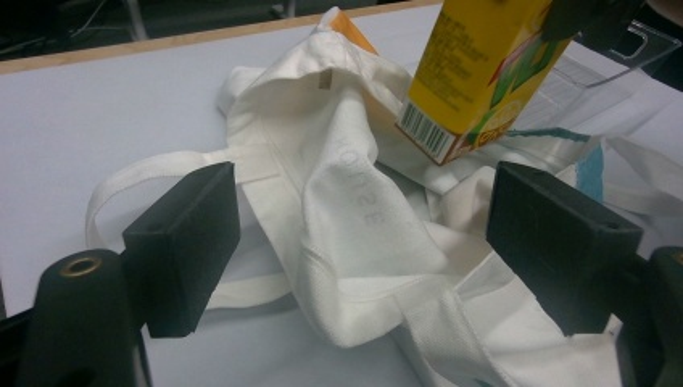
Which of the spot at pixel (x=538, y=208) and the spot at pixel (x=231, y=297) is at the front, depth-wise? The spot at pixel (x=538, y=208) is closer.
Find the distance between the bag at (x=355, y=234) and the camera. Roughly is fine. I'd say 17 centimetres.
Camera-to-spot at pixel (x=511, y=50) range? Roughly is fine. 15 centimetres.
